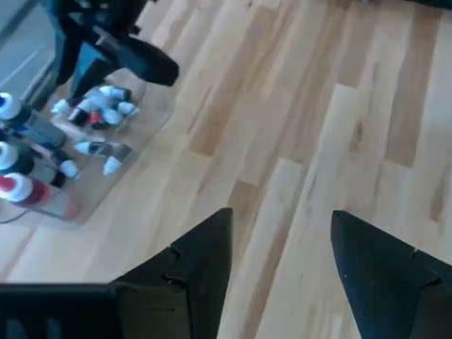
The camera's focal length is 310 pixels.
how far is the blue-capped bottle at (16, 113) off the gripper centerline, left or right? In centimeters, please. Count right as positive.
-29.5
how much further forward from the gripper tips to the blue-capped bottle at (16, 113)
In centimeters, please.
25.6
